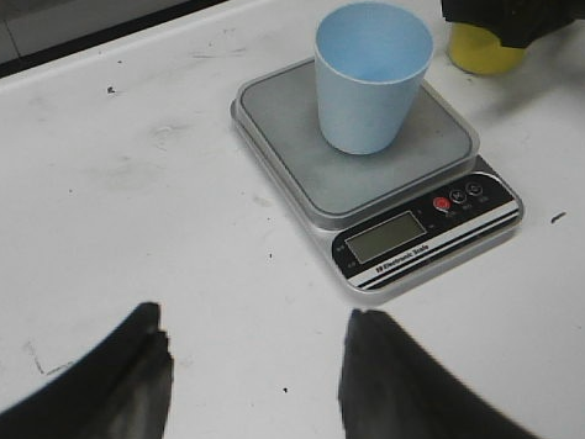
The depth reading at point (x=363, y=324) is 11.6 centimetres.
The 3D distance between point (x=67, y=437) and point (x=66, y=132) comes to 45.8 centimetres.
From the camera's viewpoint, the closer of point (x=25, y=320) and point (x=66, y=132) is point (x=25, y=320).
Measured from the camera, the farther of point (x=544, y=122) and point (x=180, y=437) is point (x=544, y=122).
